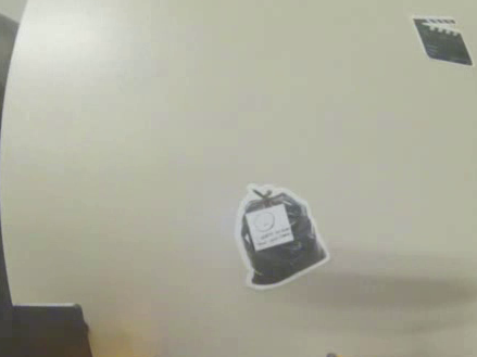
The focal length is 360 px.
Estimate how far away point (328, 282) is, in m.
0.153
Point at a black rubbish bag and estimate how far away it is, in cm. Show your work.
Position in the image: (284, 249)
Opposite edges: (243, 245), (311, 217)
Apparent size = √((311 − 243)² + (245 − 217)²) = 74 px
Actual size ≈ 3.3 cm
Depth = focal length × actual size ÷ apparent size = 360 × 3.3 ÷ 74 = 16.1 cm
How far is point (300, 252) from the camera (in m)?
0.153
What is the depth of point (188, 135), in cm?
15.3
